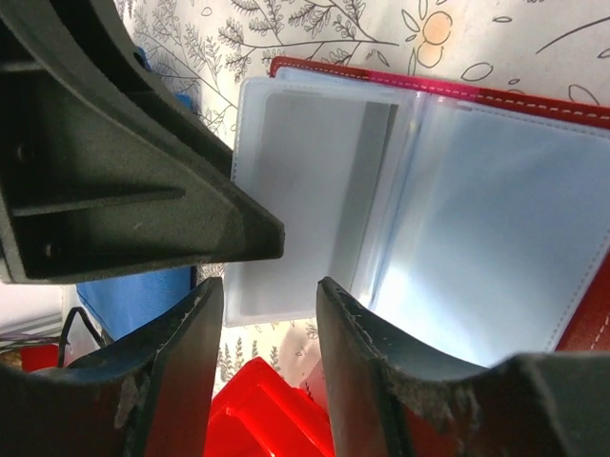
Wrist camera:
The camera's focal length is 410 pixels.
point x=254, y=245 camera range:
5.1 inches.
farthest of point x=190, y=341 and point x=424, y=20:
Point x=424, y=20.
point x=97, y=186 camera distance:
4.7 inches.
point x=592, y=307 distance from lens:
4.7 inches.
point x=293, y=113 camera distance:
5.1 inches.
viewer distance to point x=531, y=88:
5.0 inches.
